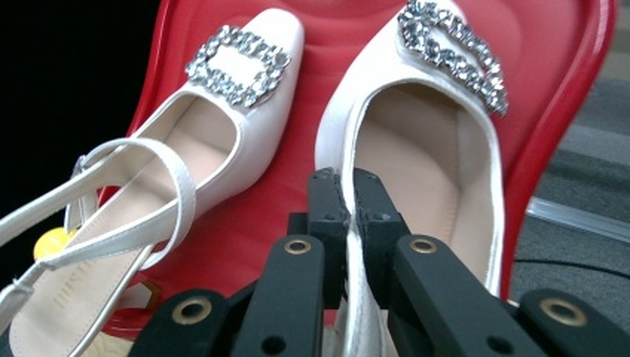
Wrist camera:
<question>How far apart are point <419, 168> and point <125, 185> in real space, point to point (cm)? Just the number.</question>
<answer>17.4</answer>
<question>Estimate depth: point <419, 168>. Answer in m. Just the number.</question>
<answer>0.164</answer>
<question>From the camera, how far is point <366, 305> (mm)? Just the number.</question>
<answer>82</answer>
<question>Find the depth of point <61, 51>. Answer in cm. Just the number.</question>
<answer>44.1</answer>
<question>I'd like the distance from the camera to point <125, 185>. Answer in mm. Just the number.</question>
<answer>199</answer>
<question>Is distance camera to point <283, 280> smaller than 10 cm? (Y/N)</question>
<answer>Y</answer>
